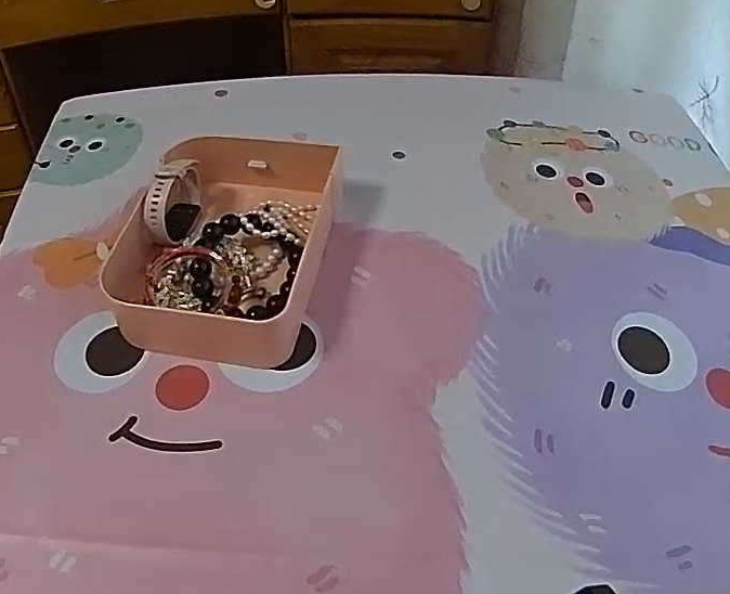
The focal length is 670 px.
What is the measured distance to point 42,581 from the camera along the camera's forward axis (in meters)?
0.31

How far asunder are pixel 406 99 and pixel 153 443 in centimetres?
41.1

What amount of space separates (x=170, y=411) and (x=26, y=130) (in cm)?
95.6

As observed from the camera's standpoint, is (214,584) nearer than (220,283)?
Yes

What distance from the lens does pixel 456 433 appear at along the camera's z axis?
38.4 cm

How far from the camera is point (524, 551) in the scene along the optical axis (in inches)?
13.20

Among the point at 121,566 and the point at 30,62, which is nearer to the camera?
the point at 121,566

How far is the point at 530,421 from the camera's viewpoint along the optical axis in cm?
39.1

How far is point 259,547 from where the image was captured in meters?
0.33

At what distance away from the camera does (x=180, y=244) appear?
0.46 m

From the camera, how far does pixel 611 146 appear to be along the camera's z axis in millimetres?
595

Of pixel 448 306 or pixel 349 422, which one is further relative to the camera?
pixel 448 306

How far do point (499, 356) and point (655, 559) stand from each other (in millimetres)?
161

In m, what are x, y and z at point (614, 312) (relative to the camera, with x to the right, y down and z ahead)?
(0.179, 0.006, 0.454)

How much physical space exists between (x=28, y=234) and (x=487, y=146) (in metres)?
0.40

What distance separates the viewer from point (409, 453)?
1.224 ft

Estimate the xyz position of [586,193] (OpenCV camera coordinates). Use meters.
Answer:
(0.189, -0.091, 0.543)
